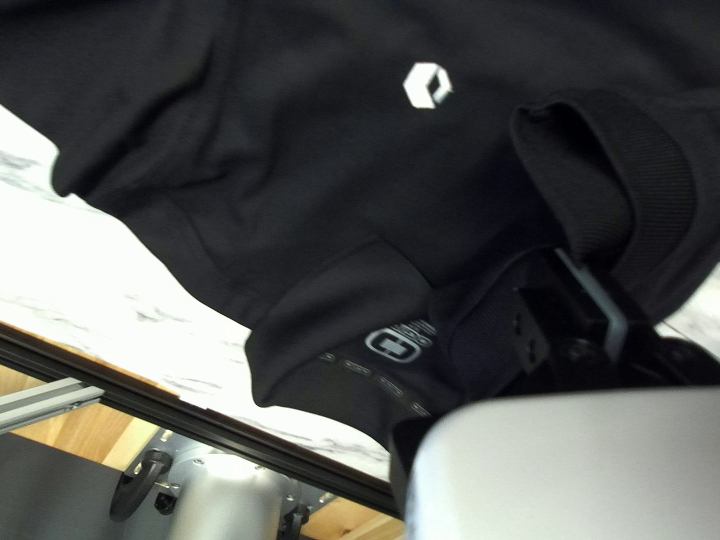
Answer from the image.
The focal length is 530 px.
Query: Is it the point at <448, 140> or the point at <658, 456> that's closer to the camera?
Result: the point at <658, 456>
Query: camera to the point at <524, 468> longer than camera to the point at <150, 146>?
Result: no
Query: In this picture, how far from the camera is the point at <240, 28>?
Result: 0.239 metres
